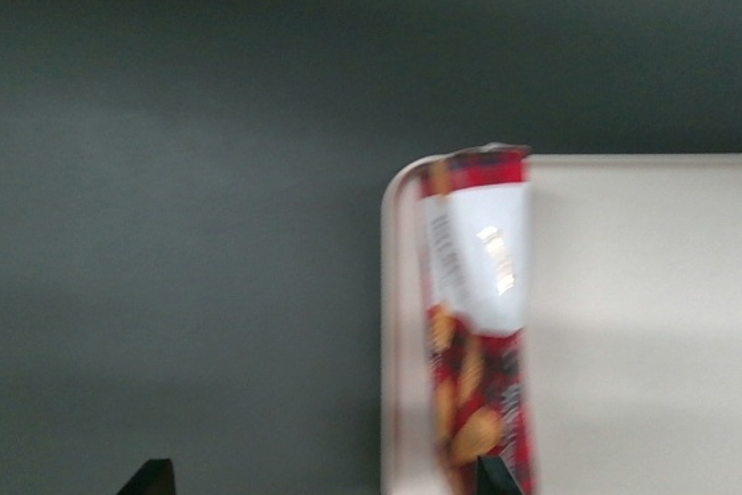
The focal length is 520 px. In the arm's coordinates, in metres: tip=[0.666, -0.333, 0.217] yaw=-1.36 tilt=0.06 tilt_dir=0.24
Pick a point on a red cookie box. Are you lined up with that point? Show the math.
Red cookie box: pixel (479, 337)
Going straight down, the gripper lands at: (341, 340)
Error right in the image ≈ 0.078 m
Error up in the image ≈ 0.018 m
Image right, in the arm's axes = (cos(yaw), sin(yaw)) = (cos(-1.36), sin(-1.36)) = (0.209, -0.978)
Image up, in the arm's axes = (-sin(yaw), cos(yaw)) = (0.978, 0.209)
Move = error right × image right + error up × image up = 0.078 × (0.209, -0.978) + 0.018 × (0.978, 0.209) = (0.034, -0.073) m
New position = tip + move = (0.666, -0.333) + (0.034, -0.073) = (0.700, -0.406) m
Distance to move = √(0.034² + (-0.073)²) = 0.081 m
Lined up (within 0.02 m)? 0.081 ≥ 0.02, so no
